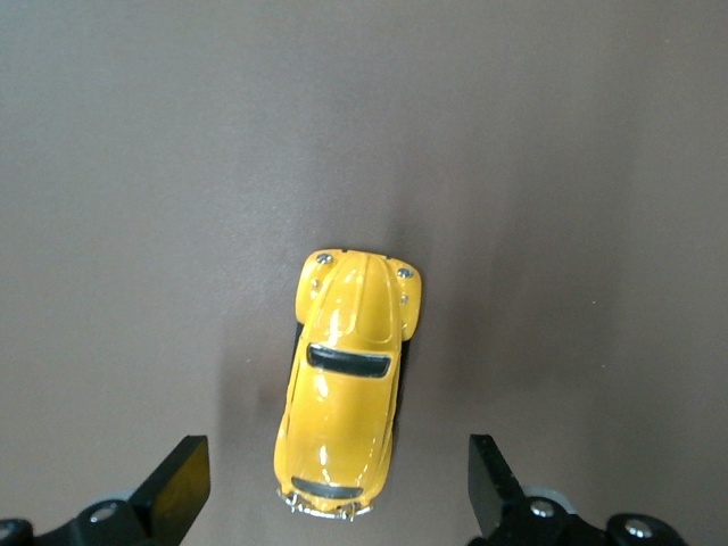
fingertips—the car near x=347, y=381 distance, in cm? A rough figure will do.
about 3 cm
